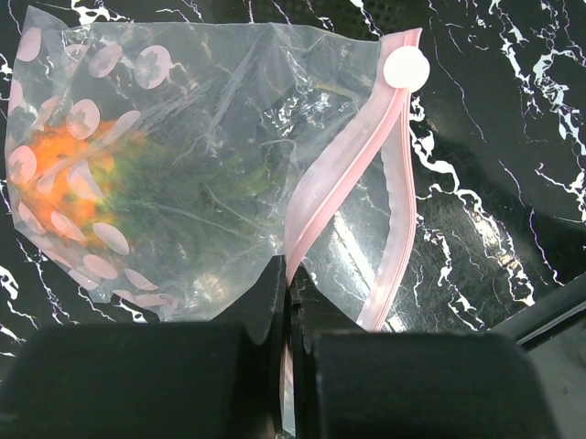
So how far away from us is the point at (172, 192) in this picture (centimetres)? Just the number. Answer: 34
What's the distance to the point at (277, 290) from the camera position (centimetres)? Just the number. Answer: 11
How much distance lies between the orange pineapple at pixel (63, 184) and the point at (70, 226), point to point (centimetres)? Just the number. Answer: 4
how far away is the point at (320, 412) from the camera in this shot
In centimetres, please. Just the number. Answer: 3
